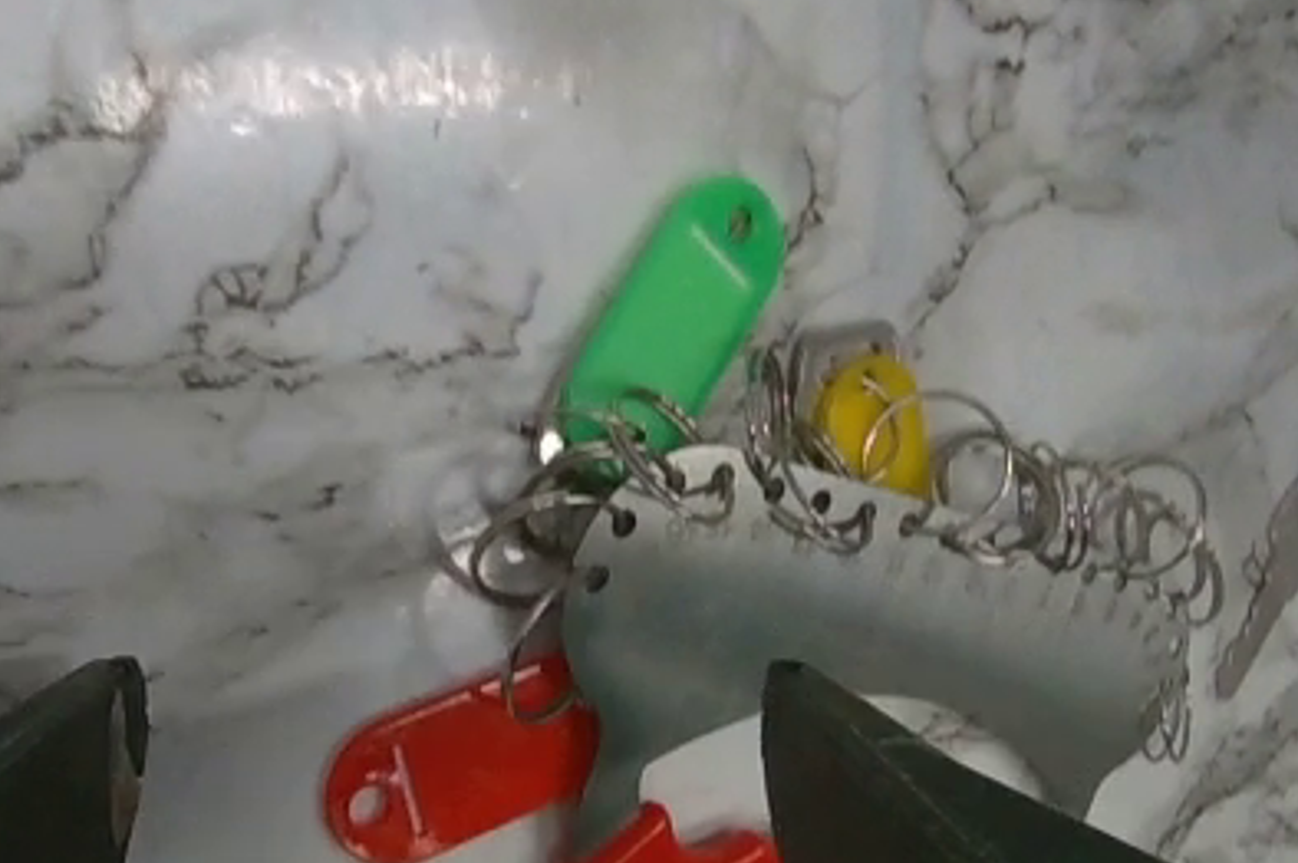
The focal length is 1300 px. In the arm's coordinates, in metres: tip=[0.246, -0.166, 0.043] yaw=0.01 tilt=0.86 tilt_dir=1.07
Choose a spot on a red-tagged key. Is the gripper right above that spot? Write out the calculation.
Red-tagged key: pixel (446, 769)
Going straight down, the gripper lands at: (347, 640)
Offset right in the image ≈ 0.014 m
Offset up in the image ≈ -0.020 m
Image right, in the arm's axes = (cos(yaw), sin(yaw)) = (cos(0.01), sin(0.01)) = (1.000, 0.010)
Image up, in the arm's axes = (-sin(yaw), cos(yaw)) = (-0.010, 1.000)
Move = offset right · image right + offset up · image up = 0.014 · (1.000, 0.010) + (-0.020) · (-0.010, 1.000) = (0.014, -0.020) m
New position = tip + move = (0.246, -0.166) + (0.014, -0.020) = (0.260, -0.186) m
Length of the move = √(0.014² + (-0.020)²) = 0.024 m
Lined up (within 0.02 m)? 0.024 ≥ 0.02, so no
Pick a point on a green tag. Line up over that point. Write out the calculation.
Green tag: pixel (680, 314)
Going straight down, the gripper lands at: (347, 640)
Offset right in the image ≈ 0.049 m
Offset up in the image ≈ 0.044 m
Image right, in the arm's axes = (cos(yaw), sin(yaw)) = (cos(0.01), sin(0.01)) = (1.000, 0.010)
Image up, in the arm's axes = (-sin(yaw), cos(yaw)) = (-0.010, 1.000)
Move = offset right · image right + offset up · image up = 0.049 · (1.000, 0.010) + 0.044 · (-0.010, 1.000) = (0.049, 0.044) m
New position = tip + move = (0.246, -0.166) + (0.049, 0.044) = (0.295, -0.122) m
Length of the move = √(0.049² + 0.044²) = 0.066 m
Lined up already (within 0.02 m)? 0.066 ≥ 0.02, so no
